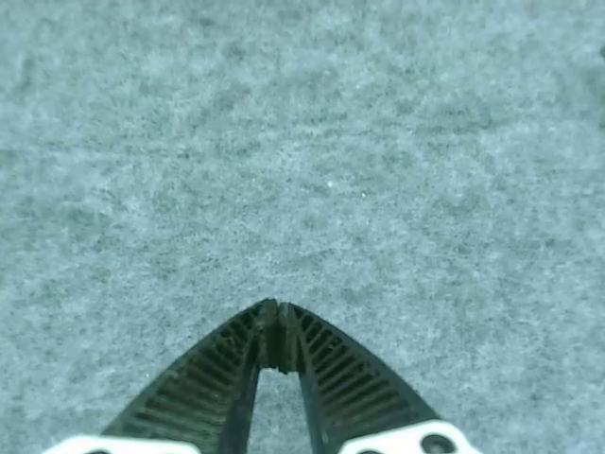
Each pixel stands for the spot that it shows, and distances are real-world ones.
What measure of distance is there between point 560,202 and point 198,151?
127 millimetres

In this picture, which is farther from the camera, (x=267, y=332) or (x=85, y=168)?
(x=85, y=168)

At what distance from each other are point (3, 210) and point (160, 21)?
0.291 ft

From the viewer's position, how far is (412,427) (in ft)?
0.258

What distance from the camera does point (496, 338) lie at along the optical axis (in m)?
0.144

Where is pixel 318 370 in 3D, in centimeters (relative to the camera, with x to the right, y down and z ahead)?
(0.1, 3.2, 9.6)

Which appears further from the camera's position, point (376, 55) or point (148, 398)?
point (376, 55)

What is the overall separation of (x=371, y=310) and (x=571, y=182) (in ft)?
0.266

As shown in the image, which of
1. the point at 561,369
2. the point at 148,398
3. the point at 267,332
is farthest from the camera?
the point at 561,369

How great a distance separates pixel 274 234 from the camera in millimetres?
149

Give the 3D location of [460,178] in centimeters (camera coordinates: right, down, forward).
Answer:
(5.1, -1.7, 14.7)

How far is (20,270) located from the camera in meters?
0.152

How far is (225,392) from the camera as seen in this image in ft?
0.289

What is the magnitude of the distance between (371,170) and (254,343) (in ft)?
0.241

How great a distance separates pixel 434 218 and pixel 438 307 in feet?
0.101

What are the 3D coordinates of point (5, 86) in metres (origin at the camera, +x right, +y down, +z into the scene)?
(-0.113, -0.052, 0.156)

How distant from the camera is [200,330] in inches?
5.83

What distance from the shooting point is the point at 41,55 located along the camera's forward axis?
0.513ft

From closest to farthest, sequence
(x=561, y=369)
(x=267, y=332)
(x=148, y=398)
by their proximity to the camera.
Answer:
(x=148, y=398)
(x=267, y=332)
(x=561, y=369)

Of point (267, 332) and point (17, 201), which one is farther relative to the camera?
point (17, 201)

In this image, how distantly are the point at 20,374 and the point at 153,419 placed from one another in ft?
0.332

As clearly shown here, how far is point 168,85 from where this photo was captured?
0.505ft

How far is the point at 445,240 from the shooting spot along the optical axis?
146 millimetres
